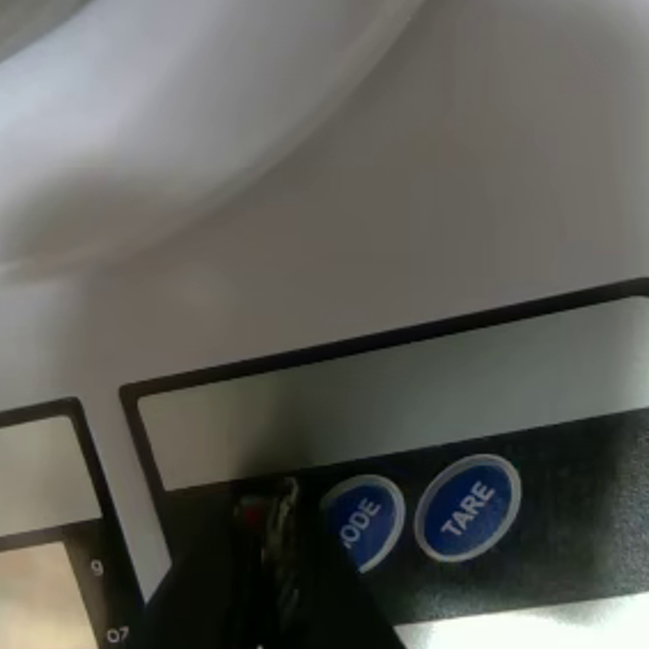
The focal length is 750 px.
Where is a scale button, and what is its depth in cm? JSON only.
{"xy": [471, 501], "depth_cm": 9.1}
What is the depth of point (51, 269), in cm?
9.3
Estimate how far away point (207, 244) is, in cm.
9.0
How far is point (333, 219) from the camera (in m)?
0.088
